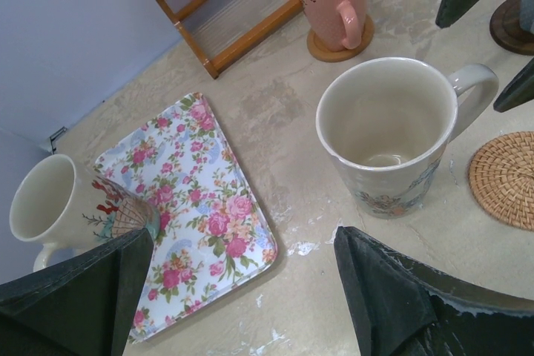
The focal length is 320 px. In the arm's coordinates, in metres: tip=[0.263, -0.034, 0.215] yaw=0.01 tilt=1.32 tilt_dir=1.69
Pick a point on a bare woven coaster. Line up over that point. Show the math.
Bare woven coaster: at (518, 174)
Going straight down, the gripper lands at: (328, 291)
Error right in the picture ≈ 0.185 m
Error up in the picture ≈ 0.092 m
Picture right, in the arm's axes = (cos(yaw), sin(yaw)) = (cos(0.01), sin(0.01)) = (1.000, 0.010)
Picture up, in the arm's axes = (-sin(yaw), cos(yaw)) = (-0.010, 1.000)
Move = error right × picture right + error up × picture up = 0.185 × (1.000, 0.010) + 0.092 × (-0.010, 1.000) = (0.184, 0.094) m
Goal = tip + move = (0.263, -0.034) + (0.184, 0.094) = (0.447, 0.060) m
Length of the move = √(0.184² + 0.094²) = 0.207 m
Lined up to begin with (within 0.02 m)? 0.207 ≥ 0.02, so no
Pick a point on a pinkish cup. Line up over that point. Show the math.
Pinkish cup: at (335, 16)
Going straight down, the gripper lands at: (328, 291)
Error right in the picture ≈ 0.050 m
Error up in the picture ≈ 0.282 m
Picture right, in the arm's axes = (cos(yaw), sin(yaw)) = (cos(0.01), sin(0.01)) = (1.000, 0.010)
Picture up, in the arm's axes = (-sin(yaw), cos(yaw)) = (-0.010, 1.000)
Move = error right × picture right + error up × picture up = 0.050 × (1.000, 0.010) + 0.282 × (-0.010, 1.000) = (0.047, 0.282) m
Goal = tip + move = (0.263, -0.034) + (0.047, 0.282) = (0.310, 0.248) m
Length of the move = √(0.047² + 0.282²) = 0.286 m
Lined up to begin with (within 0.02 m)? 0.286 ≥ 0.02, so no
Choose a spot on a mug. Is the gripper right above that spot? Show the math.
Mug: at (392, 115)
Going straight down, the gripper lands at: (328, 291)
Error right in the picture ≈ 0.084 m
Error up in the picture ≈ 0.133 m
Picture right, in the arm's axes = (cos(yaw), sin(yaw)) = (cos(0.01), sin(0.01)) = (1.000, 0.010)
Picture up, in the arm's axes = (-sin(yaw), cos(yaw)) = (-0.010, 1.000)
Move = error right × picture right + error up × picture up = 0.084 × (1.000, 0.010) + 0.133 × (-0.010, 1.000) = (0.083, 0.134) m
Goal = tip + move = (0.263, -0.034) + (0.083, 0.134) = (0.346, 0.100) m
Length of the move = √(0.083² + 0.134²) = 0.158 m
Lined up (within 0.02 m)? 0.158 ≥ 0.02, so no
